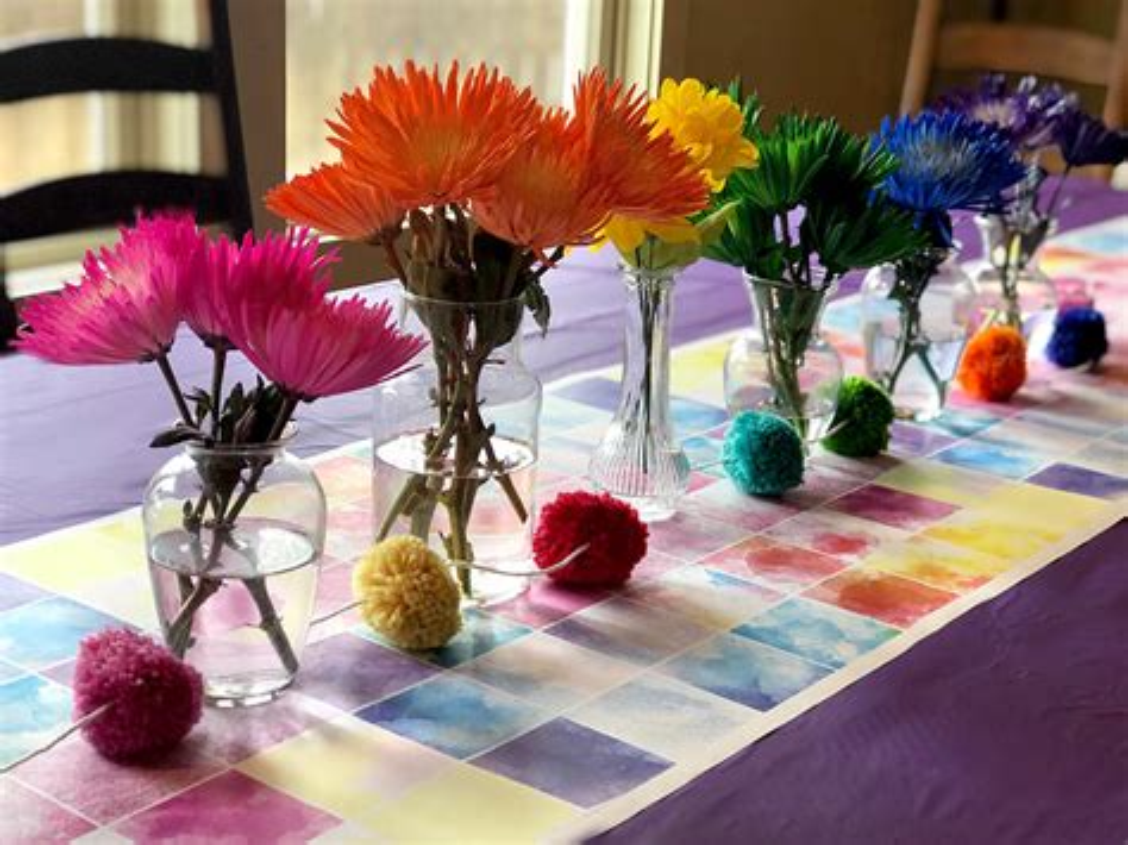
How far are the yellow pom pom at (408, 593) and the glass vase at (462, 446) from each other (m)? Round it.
0.1 m
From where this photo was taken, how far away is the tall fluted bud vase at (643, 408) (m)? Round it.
1.9 m
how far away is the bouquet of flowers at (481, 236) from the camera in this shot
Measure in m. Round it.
1.7 m
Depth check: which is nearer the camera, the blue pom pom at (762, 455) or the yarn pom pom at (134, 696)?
the yarn pom pom
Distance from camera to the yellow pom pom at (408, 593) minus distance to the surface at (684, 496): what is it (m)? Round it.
-0.3 m
